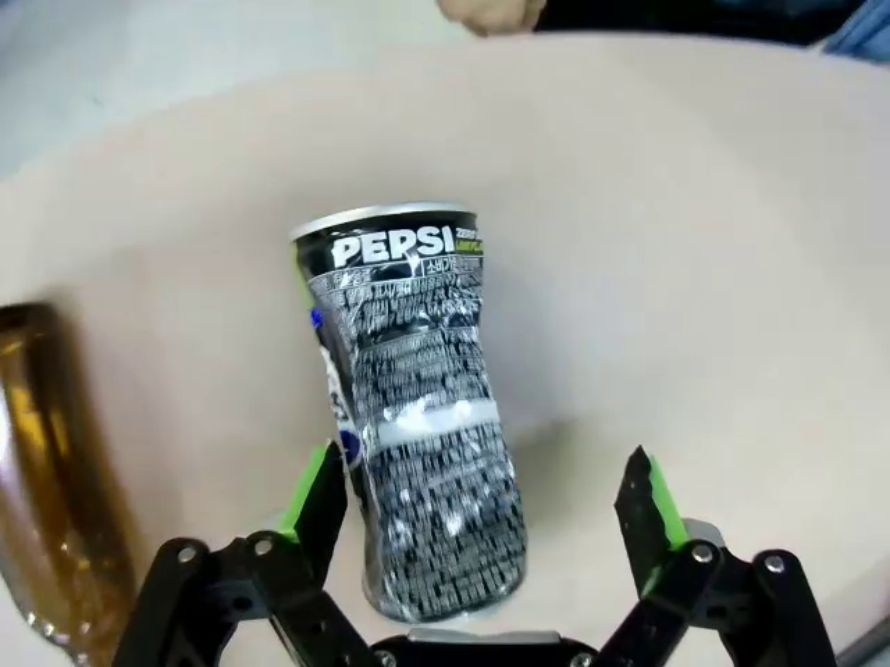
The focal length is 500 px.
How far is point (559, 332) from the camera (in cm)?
16.5
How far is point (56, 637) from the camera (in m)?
0.12
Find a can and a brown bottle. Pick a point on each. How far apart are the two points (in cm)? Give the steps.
Can: pixel (391, 274), depth: about 11.1 cm
Brown bottle: pixel (66, 569), depth: about 12.4 cm
Difference across the image: about 15.0 cm
Depth difference = 12.4 - 11.1 = 1.3 cm
Distance = sqrt(difference across the image^2 + depth difference^2) = sqrt(15.0^2 + 1.3^2) = 15.1 cm
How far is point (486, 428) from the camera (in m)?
0.13
